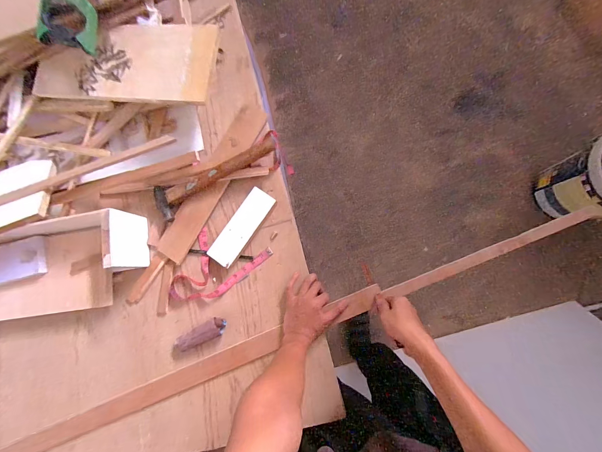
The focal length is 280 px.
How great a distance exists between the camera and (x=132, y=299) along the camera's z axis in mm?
651

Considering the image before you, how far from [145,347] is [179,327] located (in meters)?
0.098

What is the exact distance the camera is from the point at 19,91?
0.678 m

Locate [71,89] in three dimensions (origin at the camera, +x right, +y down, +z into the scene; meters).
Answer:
(-0.511, -0.302, 0.615)

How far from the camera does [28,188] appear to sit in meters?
0.627

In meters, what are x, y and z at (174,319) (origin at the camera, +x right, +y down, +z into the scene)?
(-0.296, 0.218, 0.643)

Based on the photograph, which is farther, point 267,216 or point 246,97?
point 246,97

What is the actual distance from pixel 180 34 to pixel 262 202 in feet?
1.317

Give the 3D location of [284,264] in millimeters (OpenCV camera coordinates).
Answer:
(-39, 87, 627)

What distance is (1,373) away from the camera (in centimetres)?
69.1

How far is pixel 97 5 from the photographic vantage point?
1.802 ft

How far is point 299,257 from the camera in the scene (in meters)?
0.618

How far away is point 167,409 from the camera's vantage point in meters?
0.621

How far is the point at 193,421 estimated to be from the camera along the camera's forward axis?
602 mm

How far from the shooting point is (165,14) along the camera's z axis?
67.9 cm

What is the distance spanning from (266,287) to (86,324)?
0.455 metres

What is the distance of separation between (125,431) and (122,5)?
929 millimetres

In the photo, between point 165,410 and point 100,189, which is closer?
point 165,410

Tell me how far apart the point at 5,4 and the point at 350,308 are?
1.011 m

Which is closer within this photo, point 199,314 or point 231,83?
point 199,314

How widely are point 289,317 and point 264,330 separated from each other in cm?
7.8
